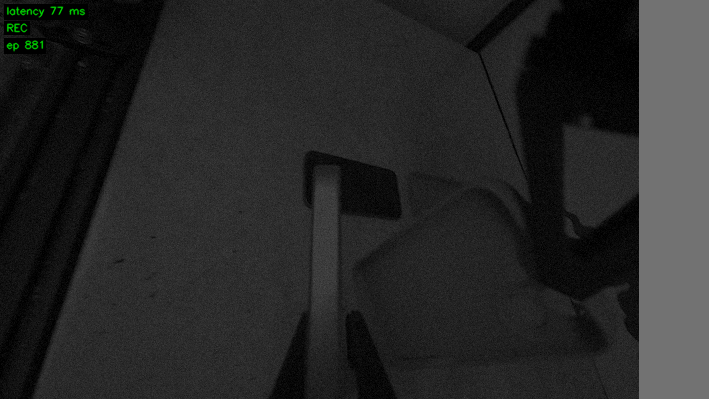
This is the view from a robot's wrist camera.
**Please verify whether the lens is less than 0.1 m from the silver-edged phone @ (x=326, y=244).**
yes

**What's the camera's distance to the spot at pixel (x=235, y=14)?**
~0.375 m

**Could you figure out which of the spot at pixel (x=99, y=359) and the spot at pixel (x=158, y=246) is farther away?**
the spot at pixel (x=158, y=246)

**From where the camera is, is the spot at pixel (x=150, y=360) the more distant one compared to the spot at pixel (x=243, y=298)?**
no

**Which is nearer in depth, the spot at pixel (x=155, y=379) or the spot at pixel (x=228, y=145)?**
the spot at pixel (x=155, y=379)

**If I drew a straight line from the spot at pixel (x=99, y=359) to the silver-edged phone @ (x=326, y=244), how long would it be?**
~0.241 m

